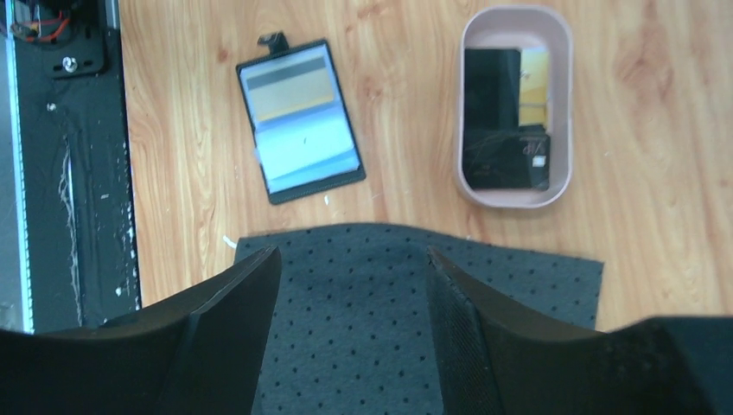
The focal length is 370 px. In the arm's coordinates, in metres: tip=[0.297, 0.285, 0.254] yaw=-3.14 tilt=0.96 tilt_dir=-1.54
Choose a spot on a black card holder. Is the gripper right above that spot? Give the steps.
Black card holder: pixel (273, 41)
Where the gripper would land: (365, 245)
Offset right in the picture ≈ -0.097 m
Offset up in the picture ≈ 0.211 m
Picture right, in the arm's axes = (cos(yaw), sin(yaw)) = (cos(-3.14), sin(-3.14)) = (-1.000, -0.002)
Picture up, in the arm's axes = (-sin(yaw), cos(yaw)) = (0.002, -1.000)
Move = offset right × picture right + offset up × picture up = -0.097 × (-1.000, -0.002) + 0.211 × (0.002, -1.000) = (0.097, -0.211) m
New position = tip + move = (0.297, 0.285) + (0.097, -0.211) = (0.394, 0.074) m
Length of the move = √(0.097² + (-0.211)²) = 0.232 m
Lined up (within 0.02 m)? 0.232 ≥ 0.02, so no
